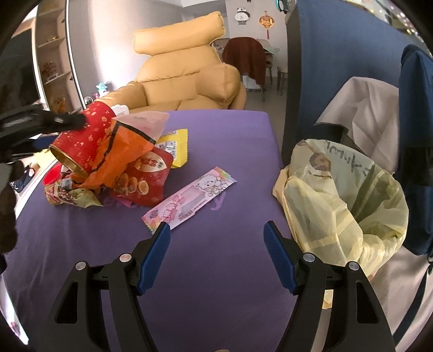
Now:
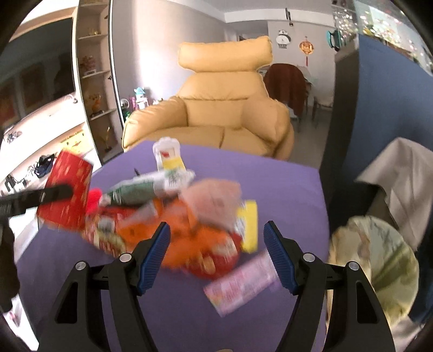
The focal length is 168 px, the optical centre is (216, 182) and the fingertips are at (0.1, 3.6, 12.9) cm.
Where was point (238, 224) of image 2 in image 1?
[168, 146]
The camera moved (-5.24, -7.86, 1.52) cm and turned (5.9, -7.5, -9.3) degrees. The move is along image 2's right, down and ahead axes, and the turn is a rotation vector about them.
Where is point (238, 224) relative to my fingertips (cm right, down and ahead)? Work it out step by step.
In image 1: (168, 146)
Lens distortion: small
Without the rotation = (168, 146) rotated by (-5.9, 7.5, 9.3) degrees = (196, 159)
Parallax in y = 159 - 224 = -65 px
Pixels from centre = 159 - 182 = -23 px
Depth = (focal length * move down - pixels from centre * move ahead) / parallax = (168 * (-7.86) - (-23) * 1.52) / (-65) = (-1320.48 - (-34.96)) / (-65) = -1285.52 / (-65) = 19.8 cm
Right of the camera ~ 2.6 cm
Down from the camera ~ 5.1 cm
Offset = (right, down, depth) - fingertips = (2.6, 5.1, 19.8) - (0.1, 3.6, 12.9) = (2.5, 1.5, 6.9) cm
Between the fingers? no
